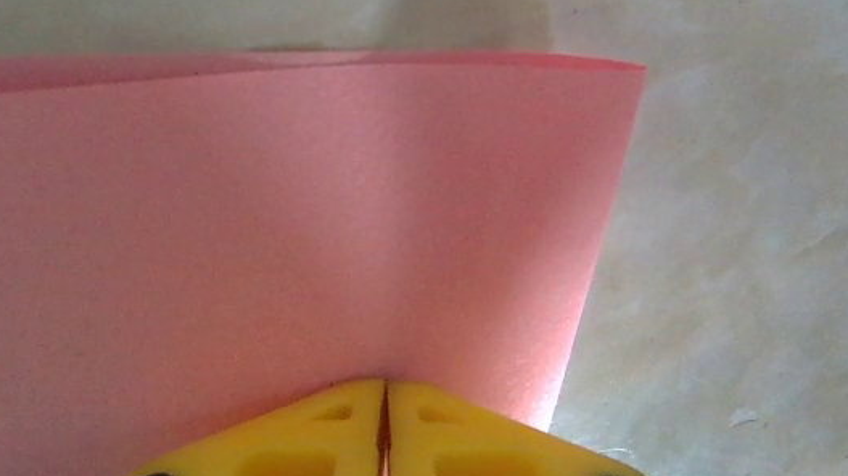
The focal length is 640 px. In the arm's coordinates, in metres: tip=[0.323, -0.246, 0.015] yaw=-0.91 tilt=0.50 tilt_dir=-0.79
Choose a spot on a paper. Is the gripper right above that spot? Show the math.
Paper: at (127, 262)
Where the gripper would land: (382, 407)
Error right in the picture ~ -0.032 m
Error up in the picture ~ 0.036 m
Picture right, in the arm's axes = (cos(yaw), sin(yaw)) = (cos(-0.91), sin(-0.91)) = (0.614, -0.790)
Picture up, in the arm's axes = (-sin(yaw), cos(yaw)) = (0.790, 0.614)
Move = error right * picture right + error up * picture up = -0.032 * (0.614, -0.790) + 0.036 * (0.790, 0.614) = (0.009, 0.047) m
New position = tip + move = (0.323, -0.246) + (0.009, 0.047) = (0.332, -0.199) m
Distance to move = sqrt(0.009**2 + 0.047**2) = 0.048 m
Lined up (within 0.02 m)? 0.048 >= 0.02, so no
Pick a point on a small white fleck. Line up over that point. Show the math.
Small white fleck: at (742, 415)
Where the gripper would land: (382, 407)
Error right in the picture ~ 0.096 m
Error up in the picture ~ -0.042 m
Picture right, in the arm's axes = (cos(yaw), sin(yaw)) = (cos(-0.91), sin(-0.91)) = (0.614, -0.790)
Picture up, in the arm's axes = (-sin(yaw), cos(yaw)) = (0.790, 0.614)
Move = error right * picture right + error up * picture up = 0.096 * (0.614, -0.790) + (-0.042) * (0.790, 0.614) = (0.026, -0.102) m
New position = tip + move = (0.323, -0.246) + (0.026, -0.102) = (0.349, -0.348) m
Distance to move = sqrt(0.026**2 + (-0.102)**2) = 0.105 m
Lined up before moving (within 0.02 m)? 0.105 >= 0.02, so no
